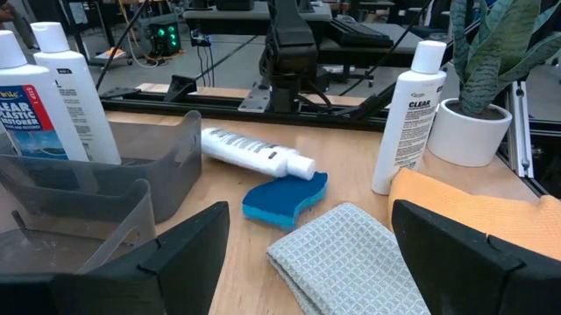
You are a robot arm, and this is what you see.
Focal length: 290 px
Compute the depth of the white pot @ (x=465, y=131) in camera coordinates.
Options: 0.947 metres | 0.398 metres | 0.614 metres | 0.258 metres
Answer: 0.398 metres
Quick one: is the white pot @ (x=465, y=131) leftward of the tool tip?
Options: No | Yes
Answer: No
